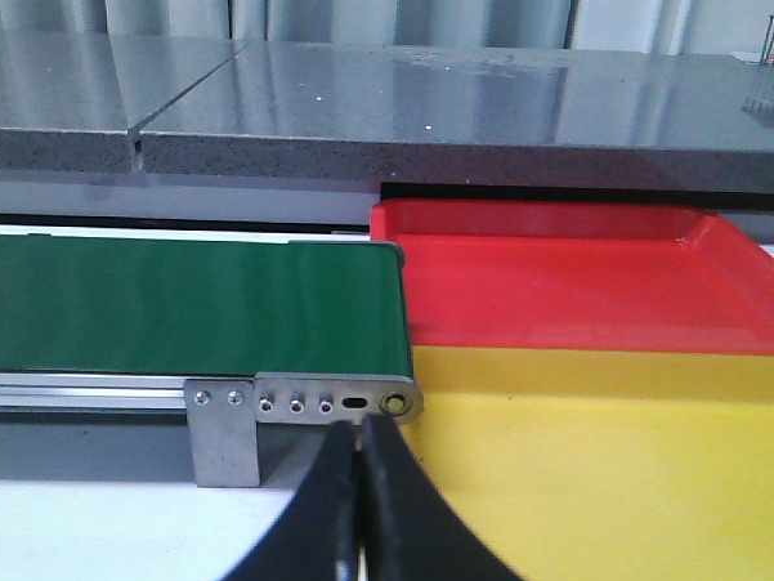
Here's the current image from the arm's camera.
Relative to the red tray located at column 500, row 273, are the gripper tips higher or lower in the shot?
lower
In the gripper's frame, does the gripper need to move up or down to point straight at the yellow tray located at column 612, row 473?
down
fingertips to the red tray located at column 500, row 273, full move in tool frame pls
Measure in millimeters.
116 mm to the right, 104 mm down, 420 mm forward
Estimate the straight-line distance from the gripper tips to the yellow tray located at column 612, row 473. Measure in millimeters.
about 271 mm
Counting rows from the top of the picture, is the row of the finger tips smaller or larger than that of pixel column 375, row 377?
larger
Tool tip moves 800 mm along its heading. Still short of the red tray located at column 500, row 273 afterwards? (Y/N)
N
